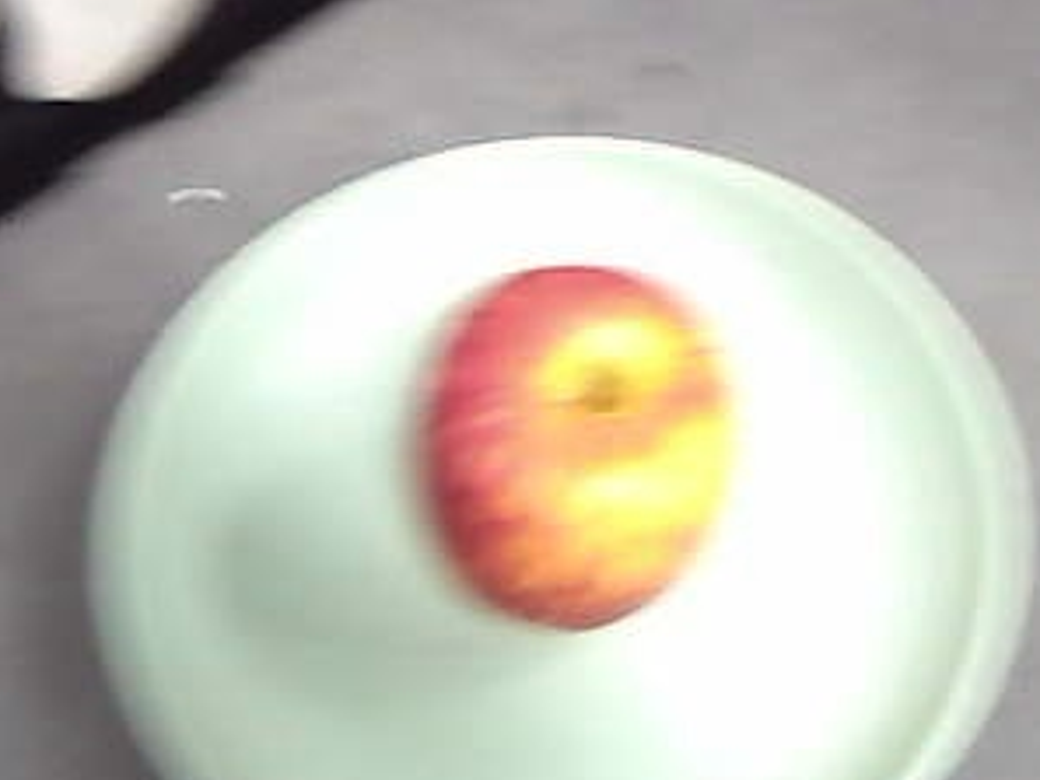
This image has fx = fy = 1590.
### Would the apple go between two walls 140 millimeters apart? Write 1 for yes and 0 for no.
1

